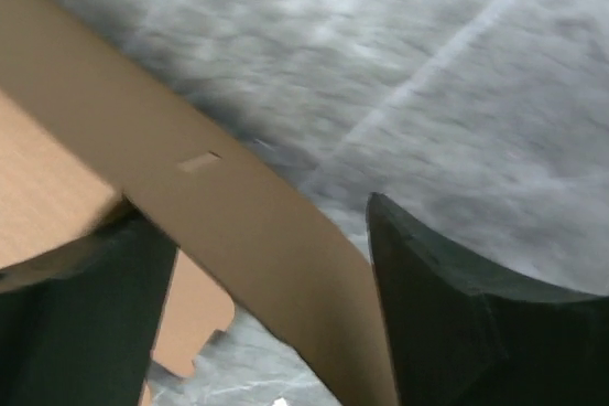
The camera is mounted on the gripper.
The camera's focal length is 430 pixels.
Could you work out how far sideways the hand has to go to line up with the cardboard box @ <193, 201>? Roughly is fine.
Answer:
left: 22 mm
If I'm looking through this camera, how far away is the cardboard box @ <193, 201>? Roughly is fine.
Answer:
about 125 mm
